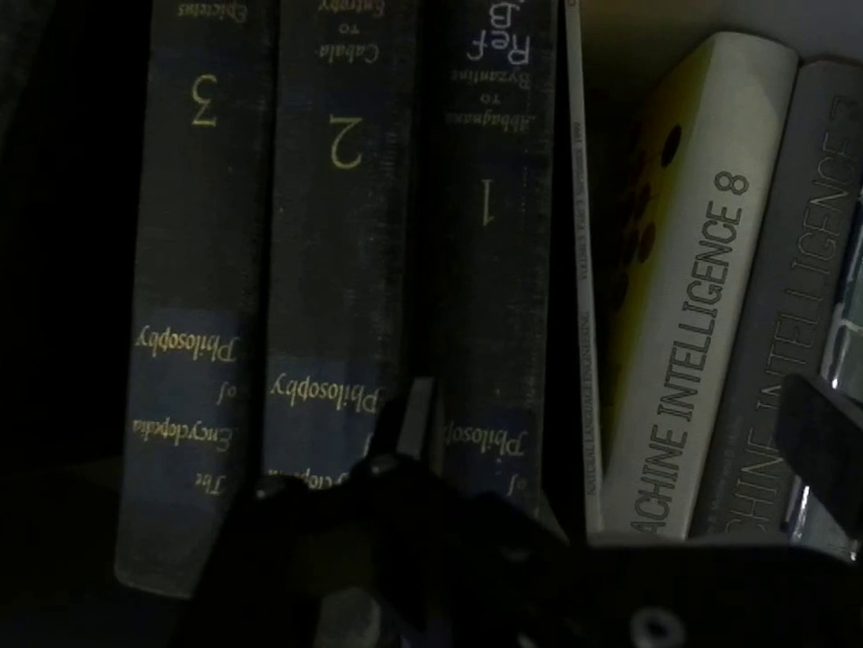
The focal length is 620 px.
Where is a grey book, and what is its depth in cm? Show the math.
Location: (794, 271)
Edges: (746, 292), (832, 312)
Size in pixels = sqrt((832 - 746)^2 + (312 - 292)^2) = 88 px
Actual size: about 3.7 cm
Distance = focal length * actual size / size in pixels = 620 * 3.7 / 88 = 26.1 cm
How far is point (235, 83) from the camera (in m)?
0.194
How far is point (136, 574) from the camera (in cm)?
18.7
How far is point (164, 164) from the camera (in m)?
0.194
